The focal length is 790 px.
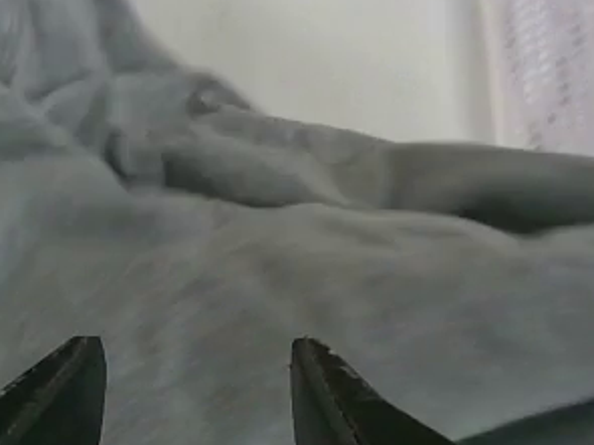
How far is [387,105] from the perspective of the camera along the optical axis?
51.0cm

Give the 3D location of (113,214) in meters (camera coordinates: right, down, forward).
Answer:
(-0.059, -0.002, 0.250)

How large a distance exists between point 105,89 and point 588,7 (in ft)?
1.490

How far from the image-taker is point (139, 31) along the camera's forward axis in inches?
12.45

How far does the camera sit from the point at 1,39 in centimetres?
25.5

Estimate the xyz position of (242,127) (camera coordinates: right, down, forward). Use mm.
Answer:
(-22, -37, 314)

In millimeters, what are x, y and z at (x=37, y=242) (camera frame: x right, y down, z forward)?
(-81, 6, 237)

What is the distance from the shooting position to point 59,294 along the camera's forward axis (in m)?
0.231

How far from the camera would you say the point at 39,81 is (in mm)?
270

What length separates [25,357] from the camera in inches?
8.66

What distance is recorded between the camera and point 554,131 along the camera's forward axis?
631mm

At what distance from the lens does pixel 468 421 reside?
20.9cm

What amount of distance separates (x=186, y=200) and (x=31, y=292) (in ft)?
0.212

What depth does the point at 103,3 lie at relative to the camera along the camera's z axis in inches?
11.95
